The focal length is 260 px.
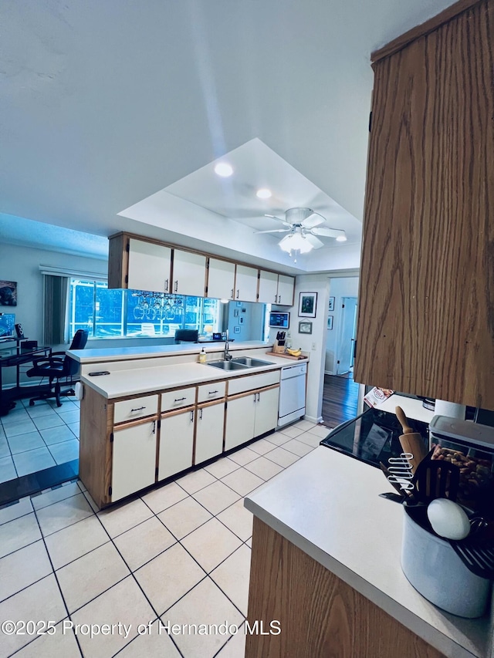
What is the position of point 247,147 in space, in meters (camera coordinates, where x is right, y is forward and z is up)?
(0.00, 1.47, 1.02)

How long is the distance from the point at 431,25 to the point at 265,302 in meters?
3.12

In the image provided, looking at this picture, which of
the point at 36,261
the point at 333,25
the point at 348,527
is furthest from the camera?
the point at 36,261

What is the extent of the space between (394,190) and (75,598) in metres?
2.23

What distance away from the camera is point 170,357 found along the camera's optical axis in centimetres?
285

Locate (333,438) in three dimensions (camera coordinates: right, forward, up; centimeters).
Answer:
(45, 135, -57)

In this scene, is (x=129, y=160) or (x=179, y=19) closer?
(x=179, y=19)

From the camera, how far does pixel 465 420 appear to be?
1000mm

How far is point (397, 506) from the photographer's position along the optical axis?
904 mm

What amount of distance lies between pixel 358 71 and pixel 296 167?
1.81 ft

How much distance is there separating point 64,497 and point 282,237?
11.0ft

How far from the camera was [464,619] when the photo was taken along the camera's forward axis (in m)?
0.56

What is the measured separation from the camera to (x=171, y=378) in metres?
2.31

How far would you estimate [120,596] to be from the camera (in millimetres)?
1360

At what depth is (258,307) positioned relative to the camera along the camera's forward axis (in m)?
8.21

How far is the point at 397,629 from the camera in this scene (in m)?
0.60

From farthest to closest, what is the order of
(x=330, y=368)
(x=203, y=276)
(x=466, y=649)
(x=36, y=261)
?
(x=330, y=368), (x=36, y=261), (x=203, y=276), (x=466, y=649)

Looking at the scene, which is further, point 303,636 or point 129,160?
point 129,160

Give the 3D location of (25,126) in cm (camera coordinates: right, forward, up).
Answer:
(-92, 108, 84)

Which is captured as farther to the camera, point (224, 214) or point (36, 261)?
point (36, 261)

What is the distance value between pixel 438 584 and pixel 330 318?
656 centimetres

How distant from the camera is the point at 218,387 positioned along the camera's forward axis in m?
2.58

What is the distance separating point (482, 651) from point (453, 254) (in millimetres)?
776
